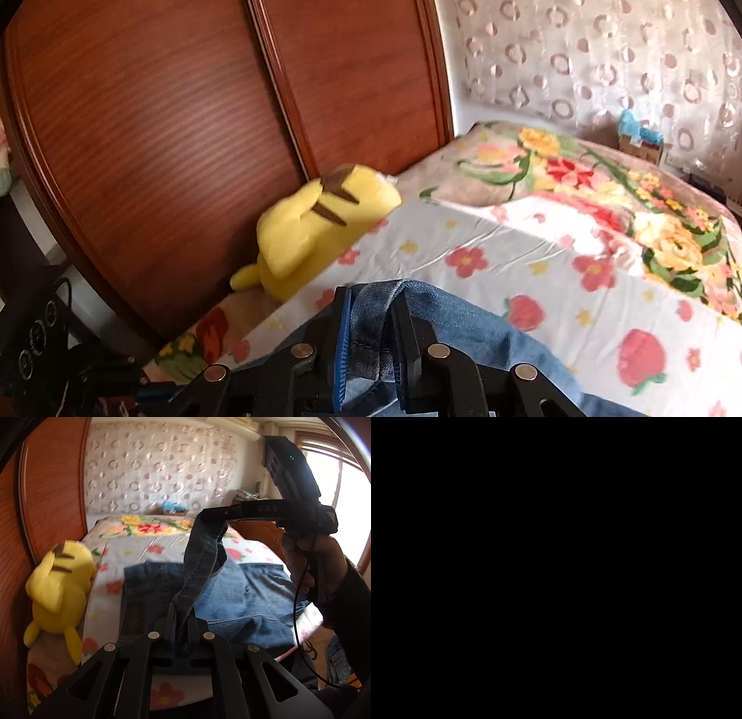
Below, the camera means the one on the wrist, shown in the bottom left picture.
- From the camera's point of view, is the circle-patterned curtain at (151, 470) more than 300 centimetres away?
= no
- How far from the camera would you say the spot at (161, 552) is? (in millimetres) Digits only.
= 407
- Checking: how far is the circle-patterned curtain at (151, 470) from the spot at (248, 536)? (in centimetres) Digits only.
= 166.9
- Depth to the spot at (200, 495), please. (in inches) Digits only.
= 76.4
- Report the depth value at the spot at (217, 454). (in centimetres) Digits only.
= 153.5
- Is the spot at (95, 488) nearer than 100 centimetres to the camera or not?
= no
